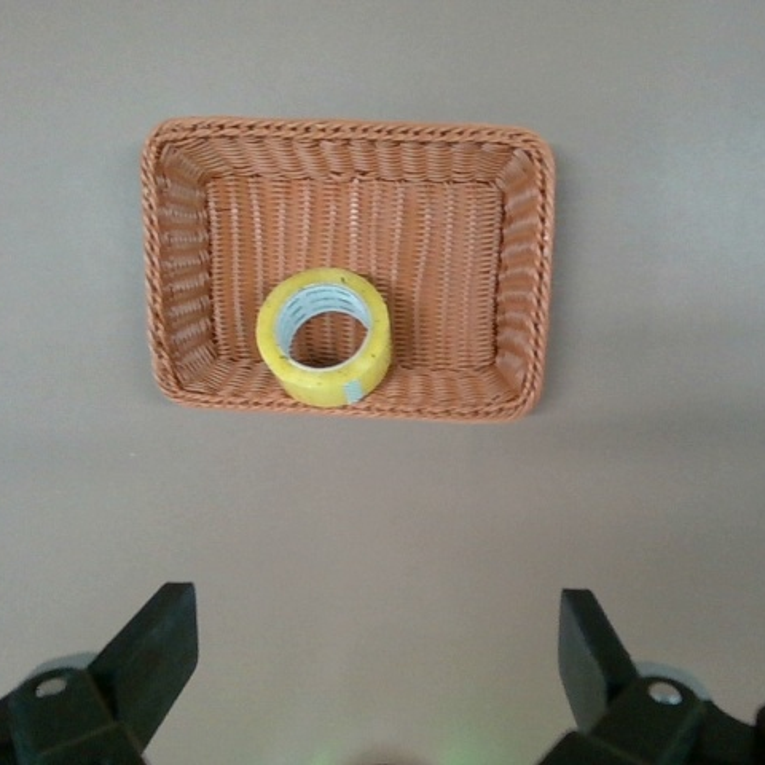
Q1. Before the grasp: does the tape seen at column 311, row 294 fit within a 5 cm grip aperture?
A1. Nope.

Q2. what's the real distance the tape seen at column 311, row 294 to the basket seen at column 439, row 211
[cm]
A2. 14.0

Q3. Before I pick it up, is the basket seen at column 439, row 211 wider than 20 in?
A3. Nope.

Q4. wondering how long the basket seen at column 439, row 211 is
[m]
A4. 0.348

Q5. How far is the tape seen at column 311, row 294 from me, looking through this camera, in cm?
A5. 54.6

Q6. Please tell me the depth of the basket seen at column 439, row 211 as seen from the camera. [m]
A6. 0.568

